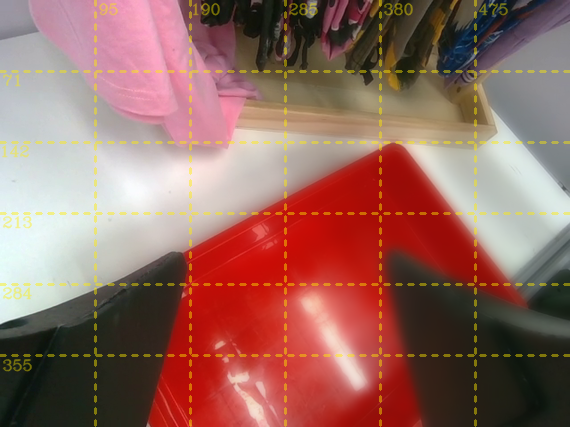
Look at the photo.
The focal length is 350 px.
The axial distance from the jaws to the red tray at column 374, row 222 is 24.5 centimeters.
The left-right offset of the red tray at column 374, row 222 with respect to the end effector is 13.9 centimeters to the right.
